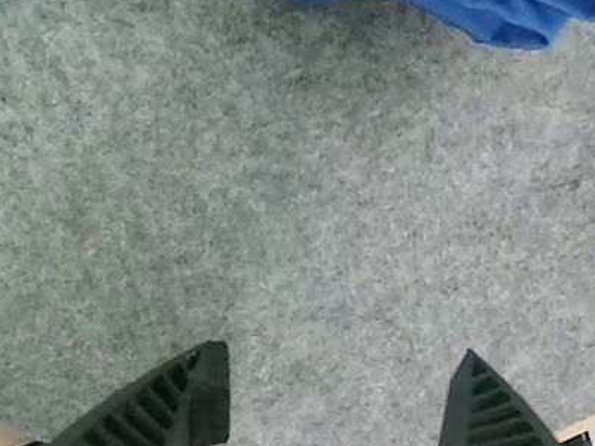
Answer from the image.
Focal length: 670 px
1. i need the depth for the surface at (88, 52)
22.7 cm
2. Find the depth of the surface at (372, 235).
25.9 cm
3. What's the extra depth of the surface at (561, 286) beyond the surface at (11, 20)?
6.2 cm
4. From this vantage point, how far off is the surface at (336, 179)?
25.4 cm
